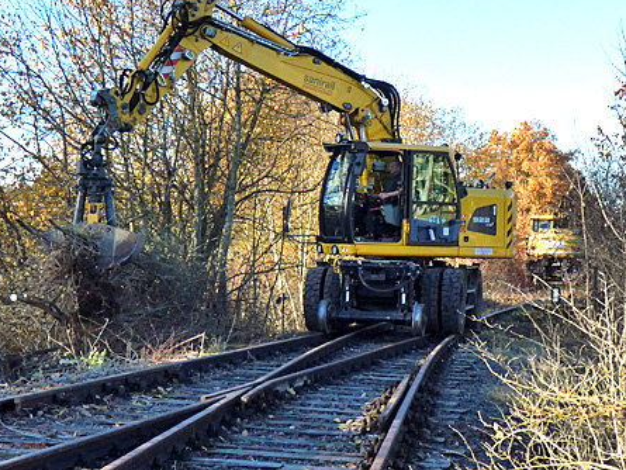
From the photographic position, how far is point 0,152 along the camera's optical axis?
65.8ft

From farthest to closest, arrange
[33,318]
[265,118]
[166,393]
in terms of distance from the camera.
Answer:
[265,118] → [33,318] → [166,393]

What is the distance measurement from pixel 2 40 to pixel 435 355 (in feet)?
40.0

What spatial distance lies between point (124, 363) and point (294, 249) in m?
17.2

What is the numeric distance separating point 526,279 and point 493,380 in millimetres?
34082

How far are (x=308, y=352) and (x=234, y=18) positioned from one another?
5.97m

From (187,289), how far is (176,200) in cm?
599

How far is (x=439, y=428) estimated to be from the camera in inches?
353

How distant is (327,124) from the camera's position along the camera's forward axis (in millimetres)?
26079

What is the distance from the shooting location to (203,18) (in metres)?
15.4

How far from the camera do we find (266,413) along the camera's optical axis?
942 cm

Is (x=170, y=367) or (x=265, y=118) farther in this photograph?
(x=265, y=118)

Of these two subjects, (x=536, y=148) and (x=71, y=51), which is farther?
(x=536, y=148)

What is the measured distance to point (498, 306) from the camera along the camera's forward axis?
29718 mm

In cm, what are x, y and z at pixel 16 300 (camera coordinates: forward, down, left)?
(1318, 84, 387)

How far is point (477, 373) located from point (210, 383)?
368 cm

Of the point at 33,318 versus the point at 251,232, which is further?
the point at 251,232

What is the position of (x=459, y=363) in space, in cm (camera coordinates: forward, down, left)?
(1382, 176, -202)

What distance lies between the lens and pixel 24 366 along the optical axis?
12.1m

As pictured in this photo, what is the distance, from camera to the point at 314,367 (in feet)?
39.3

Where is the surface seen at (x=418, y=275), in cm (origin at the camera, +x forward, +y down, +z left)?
(1744, 69, -184)

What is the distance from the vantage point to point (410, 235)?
17757 mm

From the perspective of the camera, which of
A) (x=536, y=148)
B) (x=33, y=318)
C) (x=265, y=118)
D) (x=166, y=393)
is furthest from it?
(x=536, y=148)
